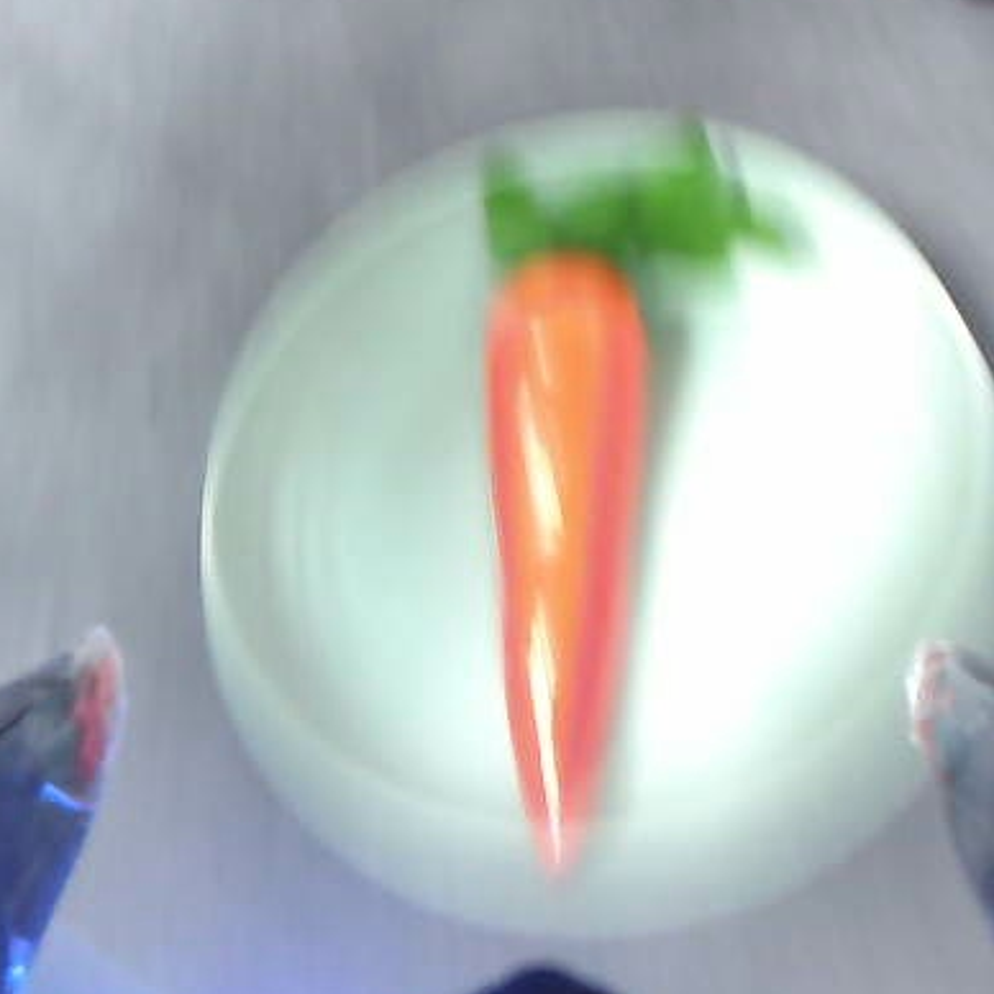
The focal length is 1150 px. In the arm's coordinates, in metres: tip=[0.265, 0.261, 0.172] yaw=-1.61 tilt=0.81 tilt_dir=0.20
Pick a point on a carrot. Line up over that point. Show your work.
Carrot: pixel (564, 482)
Spot straight below the gripper: (674, 819)
Error right in the image: about -0.020 m
Error up in the image: about 0.073 m
Image right, in the arm's axes = (cos(yaw), sin(yaw)) = (cos(-1.61), sin(-1.61)) = (-0.039, -0.999)
Image up, in the arm's axes = (-sin(yaw), cos(yaw)) = (0.999, -0.039)
Move = error right * image right + error up * image up = -0.020 * (-0.039, -0.999) + 0.073 * (0.999, -0.039) = (0.074, 0.017) m
Target = tip + move = (0.265, 0.261) + (0.074, 0.017) = (0.339, 0.278) m
Length of the move = sqrt(0.074^2 + 0.017^2) = 0.076 m
Lined up before the move (within 0.02 m)? 0.076 >= 0.02, so no
